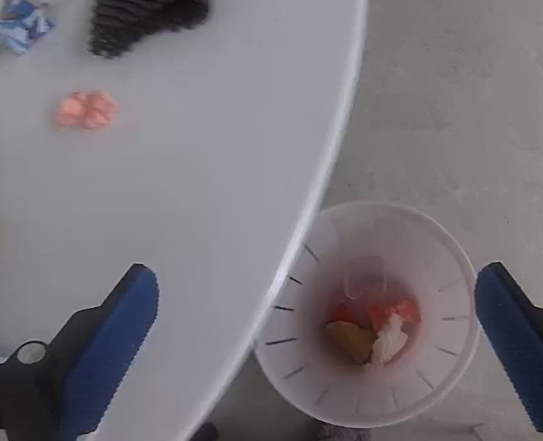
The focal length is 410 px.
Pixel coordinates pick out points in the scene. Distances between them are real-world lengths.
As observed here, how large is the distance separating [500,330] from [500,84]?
1109 mm

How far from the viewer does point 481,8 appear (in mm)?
1025

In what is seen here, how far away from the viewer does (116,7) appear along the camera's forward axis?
27.5 centimetres

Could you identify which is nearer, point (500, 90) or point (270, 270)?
point (270, 270)

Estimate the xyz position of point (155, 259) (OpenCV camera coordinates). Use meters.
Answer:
(-0.070, 0.025, 0.243)

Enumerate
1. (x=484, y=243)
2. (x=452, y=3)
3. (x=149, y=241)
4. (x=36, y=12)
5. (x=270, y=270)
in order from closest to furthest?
(x=270, y=270), (x=149, y=241), (x=36, y=12), (x=484, y=243), (x=452, y=3)

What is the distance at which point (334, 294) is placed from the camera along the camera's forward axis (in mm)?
602

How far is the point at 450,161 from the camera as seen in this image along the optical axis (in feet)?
3.089

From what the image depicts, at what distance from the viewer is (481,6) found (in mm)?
1027

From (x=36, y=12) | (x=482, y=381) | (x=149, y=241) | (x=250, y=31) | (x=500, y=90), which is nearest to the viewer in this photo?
(x=149, y=241)

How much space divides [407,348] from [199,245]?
1.474 feet

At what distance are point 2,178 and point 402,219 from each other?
40.8 centimetres

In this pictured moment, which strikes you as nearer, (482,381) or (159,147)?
(159,147)

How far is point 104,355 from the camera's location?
85 mm

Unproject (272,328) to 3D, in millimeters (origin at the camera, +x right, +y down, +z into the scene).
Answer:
(-1, 125, 466)

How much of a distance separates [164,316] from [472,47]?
113.4cm

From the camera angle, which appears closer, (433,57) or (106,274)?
(106,274)

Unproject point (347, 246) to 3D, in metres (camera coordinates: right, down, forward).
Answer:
(0.099, 0.035, 0.532)

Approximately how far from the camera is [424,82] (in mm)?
1007

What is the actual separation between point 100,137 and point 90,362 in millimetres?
235

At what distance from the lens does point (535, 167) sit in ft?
2.899

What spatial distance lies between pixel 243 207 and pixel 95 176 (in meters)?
0.114

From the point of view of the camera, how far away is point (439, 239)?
423mm
